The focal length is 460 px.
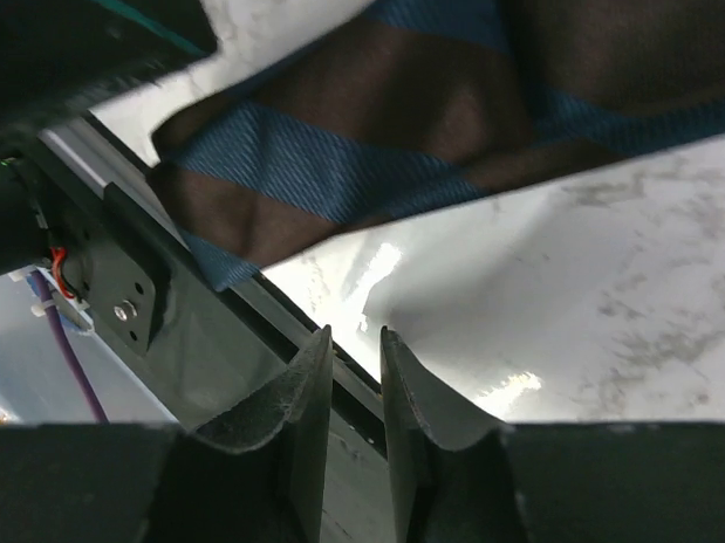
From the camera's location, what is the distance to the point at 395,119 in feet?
0.290

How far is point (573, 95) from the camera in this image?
0.084 metres

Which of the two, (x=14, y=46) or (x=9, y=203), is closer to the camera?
(x=14, y=46)

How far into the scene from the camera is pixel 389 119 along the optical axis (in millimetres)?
89

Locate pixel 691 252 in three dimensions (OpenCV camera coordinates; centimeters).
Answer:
(6.8, -0.4, 9.3)

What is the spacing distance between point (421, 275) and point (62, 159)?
0.194m

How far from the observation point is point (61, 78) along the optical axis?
0.083 m

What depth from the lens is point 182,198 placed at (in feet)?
0.380

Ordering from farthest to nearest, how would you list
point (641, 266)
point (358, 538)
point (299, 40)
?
point (358, 538), point (299, 40), point (641, 266)

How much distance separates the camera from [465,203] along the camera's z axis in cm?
11.4

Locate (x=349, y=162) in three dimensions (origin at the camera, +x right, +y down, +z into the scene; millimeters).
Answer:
(-3, -22, 94)

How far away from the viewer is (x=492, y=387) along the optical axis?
136 millimetres

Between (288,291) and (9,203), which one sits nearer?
(288,291)

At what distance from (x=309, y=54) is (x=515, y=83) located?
0.131 feet

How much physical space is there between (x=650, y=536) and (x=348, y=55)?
0.273 feet

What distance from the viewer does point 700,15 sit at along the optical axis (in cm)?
7.0

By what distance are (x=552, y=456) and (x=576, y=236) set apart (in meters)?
0.084

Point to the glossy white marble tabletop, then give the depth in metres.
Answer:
(599, 262), 0.104 metres
